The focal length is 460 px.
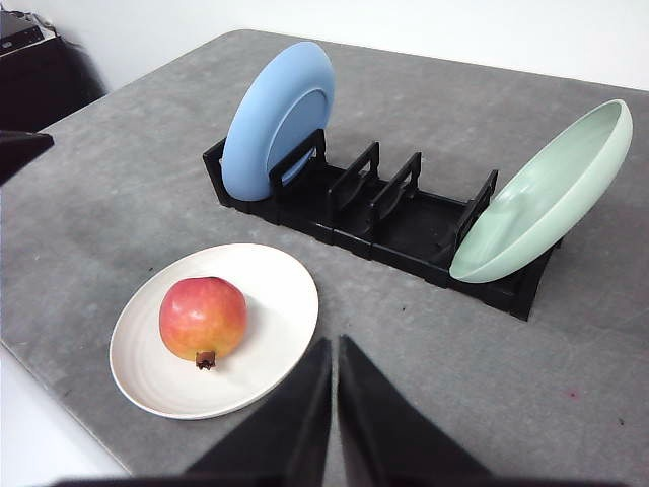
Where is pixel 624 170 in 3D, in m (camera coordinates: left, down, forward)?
(-0.354, -0.087, 0.561)

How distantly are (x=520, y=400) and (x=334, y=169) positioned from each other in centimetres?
36.1

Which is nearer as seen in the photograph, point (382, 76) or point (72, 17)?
point (382, 76)

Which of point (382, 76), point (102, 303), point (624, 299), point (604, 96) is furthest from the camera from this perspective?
point (382, 76)

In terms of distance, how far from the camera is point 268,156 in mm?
495

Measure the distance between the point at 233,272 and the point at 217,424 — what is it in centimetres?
16.7

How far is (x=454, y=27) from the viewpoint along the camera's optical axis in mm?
797

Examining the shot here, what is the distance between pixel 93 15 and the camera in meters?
1.419

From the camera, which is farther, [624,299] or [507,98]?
[507,98]

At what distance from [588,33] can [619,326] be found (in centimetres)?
48.5

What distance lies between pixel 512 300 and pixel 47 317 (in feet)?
1.601

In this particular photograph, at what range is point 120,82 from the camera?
158.1cm

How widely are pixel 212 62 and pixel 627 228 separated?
2.703ft

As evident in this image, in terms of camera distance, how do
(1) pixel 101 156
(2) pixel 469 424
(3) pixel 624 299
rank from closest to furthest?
(2) pixel 469 424 < (3) pixel 624 299 < (1) pixel 101 156

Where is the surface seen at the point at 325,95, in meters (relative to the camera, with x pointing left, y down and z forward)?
(0.010, -0.170, 0.535)

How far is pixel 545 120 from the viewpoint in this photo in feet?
2.162

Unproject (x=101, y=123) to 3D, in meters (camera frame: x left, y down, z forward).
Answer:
(0.414, -0.212, 0.824)

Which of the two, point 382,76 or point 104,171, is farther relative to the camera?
point 382,76

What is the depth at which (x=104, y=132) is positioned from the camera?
31.48 inches

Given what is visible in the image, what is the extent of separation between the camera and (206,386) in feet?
1.367

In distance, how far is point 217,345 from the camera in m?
0.405

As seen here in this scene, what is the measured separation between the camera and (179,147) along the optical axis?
73.2cm

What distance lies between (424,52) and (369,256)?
0.527 m
